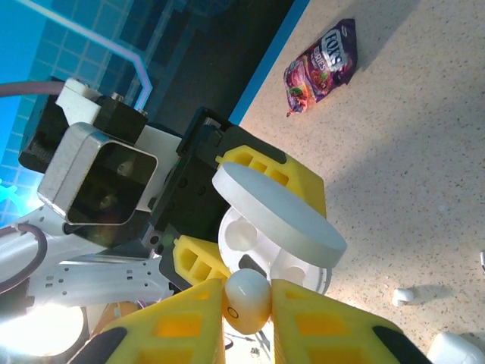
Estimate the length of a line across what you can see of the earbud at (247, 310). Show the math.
True span ≈ 1.9 cm
Opposite edges: (247, 268), (247, 334)
Span in pixels = 334 - 268 = 66 px
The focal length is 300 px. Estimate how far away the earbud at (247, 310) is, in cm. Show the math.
Distance = focal length * true span / span in pixels = 300 * 1.9 / 66 = 8.6 cm
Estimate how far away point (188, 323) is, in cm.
7.1
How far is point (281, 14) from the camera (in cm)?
68.3
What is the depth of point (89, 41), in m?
0.542
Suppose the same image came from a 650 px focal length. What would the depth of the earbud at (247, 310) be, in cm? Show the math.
Distance = focal length * true span / span in pixels = 650 * 1.9 / 66 = 18.7 cm
